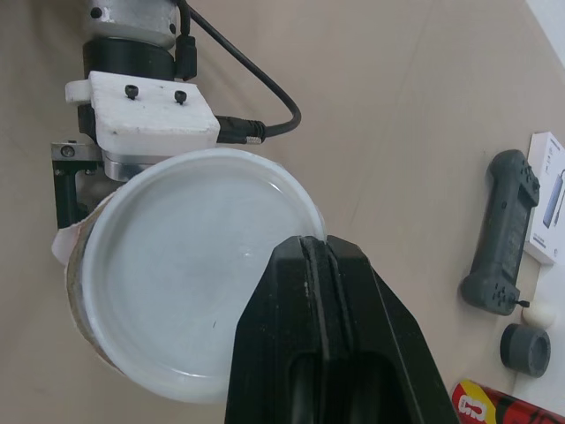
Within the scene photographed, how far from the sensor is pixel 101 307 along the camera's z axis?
0.292 ft

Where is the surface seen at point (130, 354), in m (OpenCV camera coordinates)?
(-0.041, 0.038, 0.092)

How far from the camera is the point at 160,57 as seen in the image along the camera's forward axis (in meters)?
0.199

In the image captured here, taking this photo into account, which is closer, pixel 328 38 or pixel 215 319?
pixel 215 319

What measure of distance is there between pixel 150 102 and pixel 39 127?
0.110m

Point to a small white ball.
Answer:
[538, 314]

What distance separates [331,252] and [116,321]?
0.195 ft

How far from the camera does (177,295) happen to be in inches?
3.95

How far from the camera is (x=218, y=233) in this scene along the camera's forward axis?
0.338ft

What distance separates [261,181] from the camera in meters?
0.103

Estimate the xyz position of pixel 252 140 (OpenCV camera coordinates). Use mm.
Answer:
(-16, -38, 184)

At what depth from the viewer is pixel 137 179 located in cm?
9.2

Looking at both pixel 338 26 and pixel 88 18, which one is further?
pixel 338 26

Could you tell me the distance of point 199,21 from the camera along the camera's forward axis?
25.0 centimetres

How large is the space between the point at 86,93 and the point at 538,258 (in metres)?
0.679

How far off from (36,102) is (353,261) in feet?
0.759

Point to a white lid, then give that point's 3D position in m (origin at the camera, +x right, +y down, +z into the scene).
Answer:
(185, 265), at (-0.028, 0.015, 0.101)

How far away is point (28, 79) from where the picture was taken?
0.212 m

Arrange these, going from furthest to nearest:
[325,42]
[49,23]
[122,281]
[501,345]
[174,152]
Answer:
1. [501,345]
2. [325,42]
3. [49,23]
4. [174,152]
5. [122,281]
